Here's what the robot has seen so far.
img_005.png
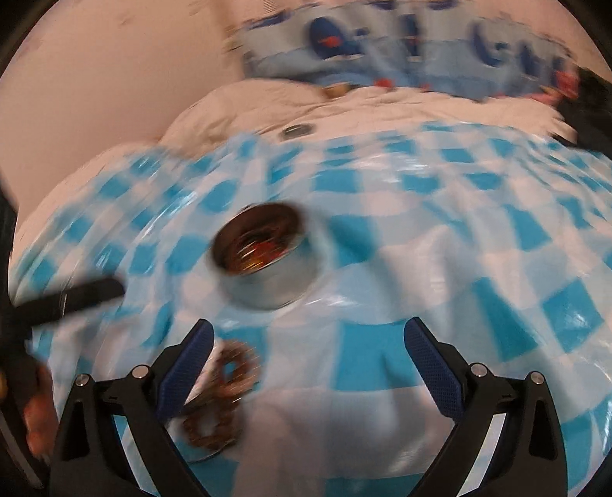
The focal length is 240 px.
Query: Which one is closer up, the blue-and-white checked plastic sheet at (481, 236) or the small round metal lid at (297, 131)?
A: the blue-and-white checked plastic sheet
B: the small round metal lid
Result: A
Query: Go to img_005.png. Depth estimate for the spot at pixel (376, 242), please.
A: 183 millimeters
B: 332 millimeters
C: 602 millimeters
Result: A
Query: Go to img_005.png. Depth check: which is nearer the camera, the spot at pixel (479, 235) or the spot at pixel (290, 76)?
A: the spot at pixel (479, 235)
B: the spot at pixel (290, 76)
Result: A
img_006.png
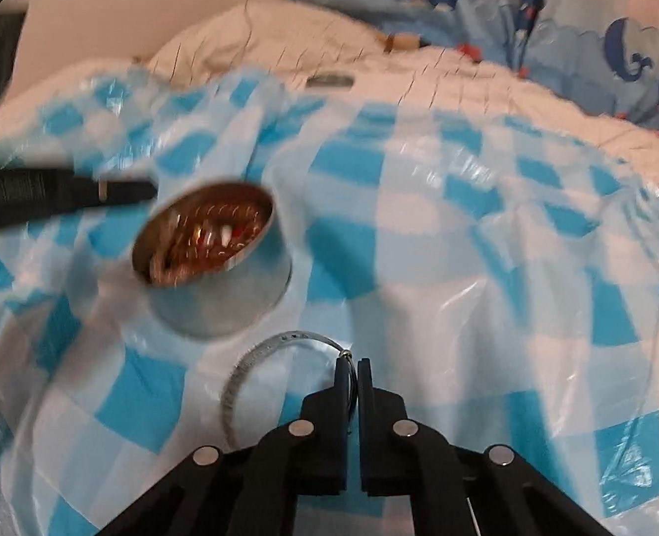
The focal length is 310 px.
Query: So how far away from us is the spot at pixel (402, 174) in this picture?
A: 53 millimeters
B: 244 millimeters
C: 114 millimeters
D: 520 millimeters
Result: B
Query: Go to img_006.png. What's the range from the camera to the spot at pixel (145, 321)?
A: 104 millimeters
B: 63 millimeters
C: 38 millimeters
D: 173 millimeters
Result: D
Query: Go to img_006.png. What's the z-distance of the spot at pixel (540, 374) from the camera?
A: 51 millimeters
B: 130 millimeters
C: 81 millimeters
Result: B
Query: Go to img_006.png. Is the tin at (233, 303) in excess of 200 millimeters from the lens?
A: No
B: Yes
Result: A
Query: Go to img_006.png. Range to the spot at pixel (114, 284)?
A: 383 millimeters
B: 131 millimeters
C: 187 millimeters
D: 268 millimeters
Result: C
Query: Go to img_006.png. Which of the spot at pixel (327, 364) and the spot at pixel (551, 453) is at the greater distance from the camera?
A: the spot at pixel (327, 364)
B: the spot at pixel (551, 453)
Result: A
